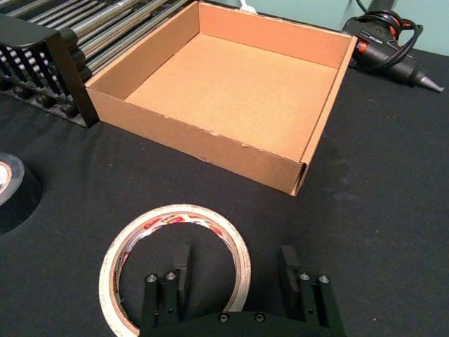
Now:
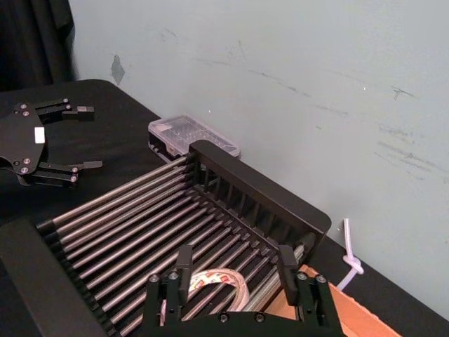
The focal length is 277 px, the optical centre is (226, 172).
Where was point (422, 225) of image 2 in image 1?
out of view
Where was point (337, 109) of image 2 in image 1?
out of view
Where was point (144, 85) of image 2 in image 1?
out of view
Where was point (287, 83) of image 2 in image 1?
out of view
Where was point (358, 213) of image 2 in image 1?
out of view
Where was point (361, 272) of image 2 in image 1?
[254, 13]
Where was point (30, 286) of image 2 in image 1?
out of view
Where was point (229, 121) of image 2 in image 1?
out of view
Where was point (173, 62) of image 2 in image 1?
out of view
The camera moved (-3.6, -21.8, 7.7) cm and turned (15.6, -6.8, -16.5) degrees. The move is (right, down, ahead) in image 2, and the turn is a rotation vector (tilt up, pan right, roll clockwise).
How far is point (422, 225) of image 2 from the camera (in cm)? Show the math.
Same point in image 1: out of view, so can't triangulate
Depth by eye ≈ 31.6 cm
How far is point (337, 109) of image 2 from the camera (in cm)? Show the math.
Same point in image 1: out of view, so can't triangulate
Depth by eye ≈ 33.9 cm
